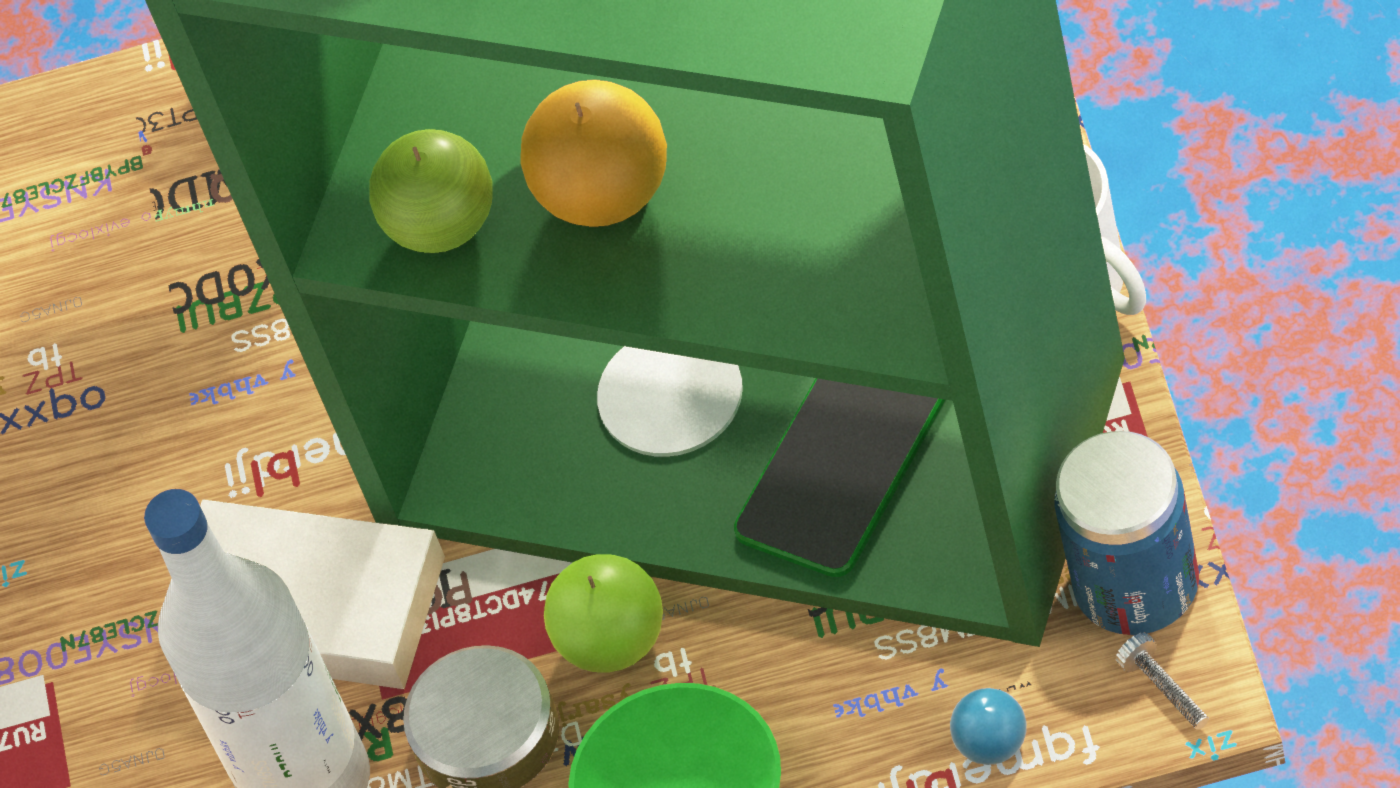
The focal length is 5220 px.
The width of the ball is 0.04 metres.
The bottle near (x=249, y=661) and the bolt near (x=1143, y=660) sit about 0.50 metres from each other.
